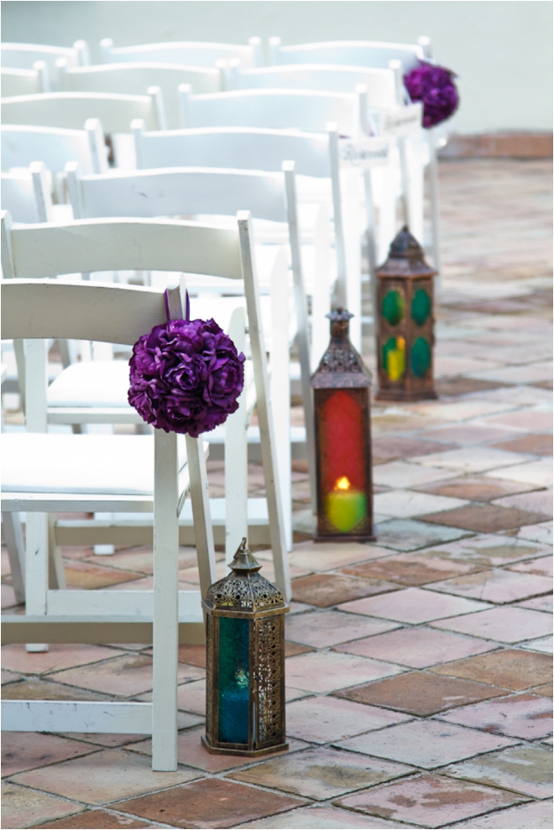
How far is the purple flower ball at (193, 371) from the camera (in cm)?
370.8
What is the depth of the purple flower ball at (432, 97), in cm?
989.6
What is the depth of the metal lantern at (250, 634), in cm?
409.1
